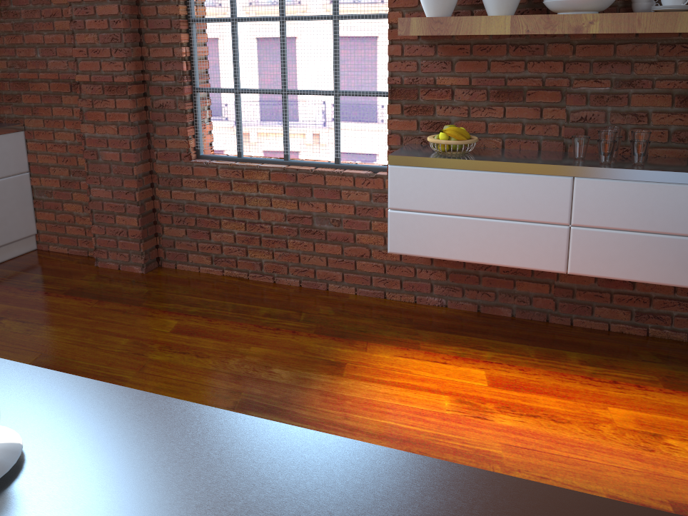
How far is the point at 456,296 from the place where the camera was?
3.33 metres

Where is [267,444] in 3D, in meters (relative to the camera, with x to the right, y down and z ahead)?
(-0.10, 0.23, 0.82)

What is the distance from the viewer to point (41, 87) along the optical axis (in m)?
3.91

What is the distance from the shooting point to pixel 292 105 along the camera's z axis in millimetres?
6943

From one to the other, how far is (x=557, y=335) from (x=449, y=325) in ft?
1.67

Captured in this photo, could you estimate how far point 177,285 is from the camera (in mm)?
3704

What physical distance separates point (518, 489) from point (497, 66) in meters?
2.49

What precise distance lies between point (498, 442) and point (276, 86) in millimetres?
5435

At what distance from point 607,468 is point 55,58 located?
3.69 metres

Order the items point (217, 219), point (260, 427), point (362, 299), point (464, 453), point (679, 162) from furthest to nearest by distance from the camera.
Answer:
point (217, 219) → point (362, 299) → point (679, 162) → point (464, 453) → point (260, 427)

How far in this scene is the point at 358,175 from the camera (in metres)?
3.32

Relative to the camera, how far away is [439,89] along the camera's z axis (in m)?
3.01

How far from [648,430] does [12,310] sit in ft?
10.1

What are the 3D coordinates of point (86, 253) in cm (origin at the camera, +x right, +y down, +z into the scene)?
(-171, -3, 421)

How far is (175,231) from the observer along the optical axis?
3876mm

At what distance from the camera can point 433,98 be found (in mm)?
3028

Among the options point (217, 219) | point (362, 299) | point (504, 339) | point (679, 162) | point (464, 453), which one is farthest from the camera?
point (217, 219)

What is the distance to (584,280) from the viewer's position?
3056 mm

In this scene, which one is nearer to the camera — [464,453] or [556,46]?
[464,453]

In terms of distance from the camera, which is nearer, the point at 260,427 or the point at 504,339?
the point at 260,427

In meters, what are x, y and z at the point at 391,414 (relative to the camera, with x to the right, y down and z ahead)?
(0.18, 0.59, 2.47)

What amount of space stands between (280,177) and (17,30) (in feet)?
6.57

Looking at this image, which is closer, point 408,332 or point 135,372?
point 135,372
